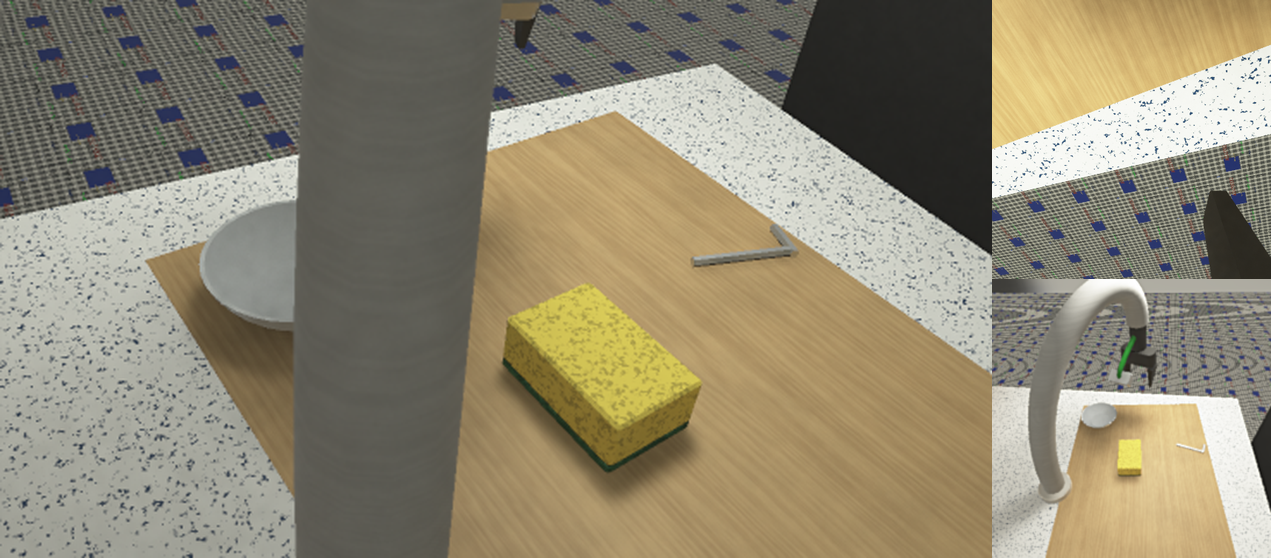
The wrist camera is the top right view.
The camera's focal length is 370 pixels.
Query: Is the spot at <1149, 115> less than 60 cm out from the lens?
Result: yes
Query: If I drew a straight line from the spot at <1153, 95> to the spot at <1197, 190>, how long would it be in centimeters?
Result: 146.0
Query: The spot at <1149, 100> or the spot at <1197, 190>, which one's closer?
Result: spot at <1149, 100>
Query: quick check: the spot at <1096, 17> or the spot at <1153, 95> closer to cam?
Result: spot at <1096, 17>
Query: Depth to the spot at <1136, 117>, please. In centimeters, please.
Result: 26.1
